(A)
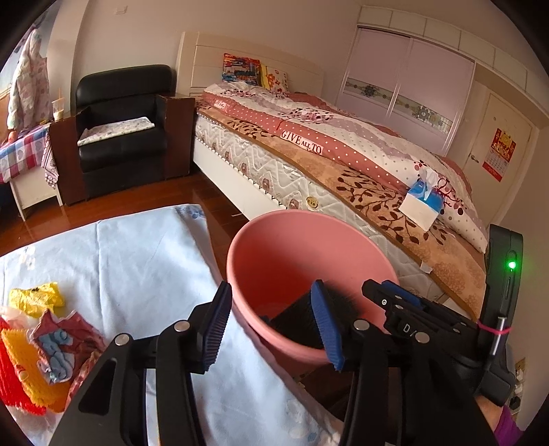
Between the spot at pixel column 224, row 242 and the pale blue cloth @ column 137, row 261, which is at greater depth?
That would be the spot at pixel column 224, row 242.

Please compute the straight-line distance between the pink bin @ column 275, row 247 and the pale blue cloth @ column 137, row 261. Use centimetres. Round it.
20 cm

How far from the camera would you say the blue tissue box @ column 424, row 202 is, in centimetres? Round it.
Close to 41 cm.

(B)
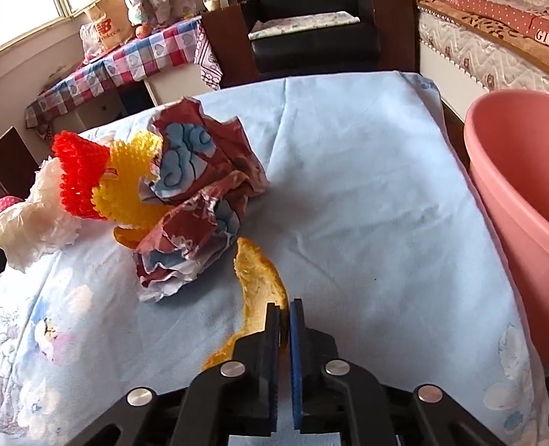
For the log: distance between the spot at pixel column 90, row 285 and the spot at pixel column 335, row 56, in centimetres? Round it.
I'd say 128 cm.

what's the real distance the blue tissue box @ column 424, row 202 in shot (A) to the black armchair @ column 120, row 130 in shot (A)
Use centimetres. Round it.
That's roughly 142 cm.

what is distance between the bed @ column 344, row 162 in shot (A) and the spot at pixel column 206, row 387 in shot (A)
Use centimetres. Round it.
Just about 64 cm.

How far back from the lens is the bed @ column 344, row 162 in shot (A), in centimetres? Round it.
60 cm.

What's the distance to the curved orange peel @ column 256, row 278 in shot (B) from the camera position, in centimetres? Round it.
I'd estimate 13 cm.

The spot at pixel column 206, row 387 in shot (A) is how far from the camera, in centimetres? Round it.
Roughly 15 cm from the viewpoint.

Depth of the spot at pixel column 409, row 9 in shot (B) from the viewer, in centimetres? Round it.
The camera is 94 cm from the spot at pixel column 409, row 9 in shot (B).

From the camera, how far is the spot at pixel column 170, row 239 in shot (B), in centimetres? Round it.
About 16 cm from the camera.

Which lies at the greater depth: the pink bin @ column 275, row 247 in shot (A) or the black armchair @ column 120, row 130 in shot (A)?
The black armchair sits farther back.

